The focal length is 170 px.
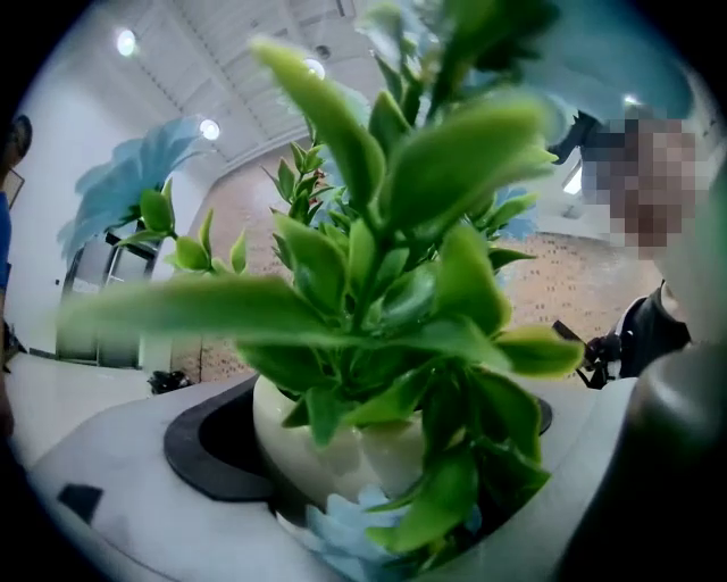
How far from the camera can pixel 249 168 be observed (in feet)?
10.807

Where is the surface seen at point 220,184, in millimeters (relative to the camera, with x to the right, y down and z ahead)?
(-4153, -2935, 3492)

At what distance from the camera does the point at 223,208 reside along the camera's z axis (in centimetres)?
296.5

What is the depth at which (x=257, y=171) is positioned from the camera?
10.228 feet

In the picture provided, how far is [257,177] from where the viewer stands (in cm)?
299.9

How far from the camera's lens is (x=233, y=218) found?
271.1 cm

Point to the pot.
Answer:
[341, 449]

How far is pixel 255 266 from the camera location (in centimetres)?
219.1

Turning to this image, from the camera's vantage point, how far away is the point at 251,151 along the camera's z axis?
345.8cm

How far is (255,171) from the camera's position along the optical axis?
3.156m
